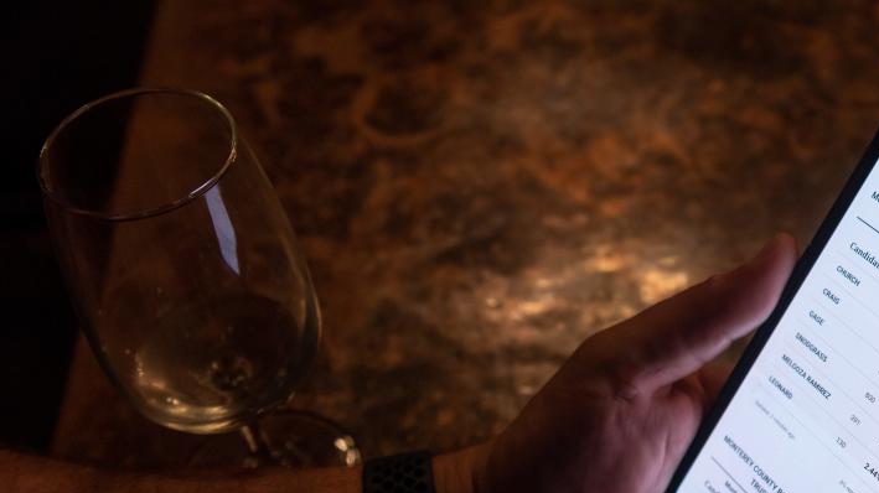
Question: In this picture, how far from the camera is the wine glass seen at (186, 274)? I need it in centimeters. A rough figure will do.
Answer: 45 cm

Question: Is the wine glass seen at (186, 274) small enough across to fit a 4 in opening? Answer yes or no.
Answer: yes

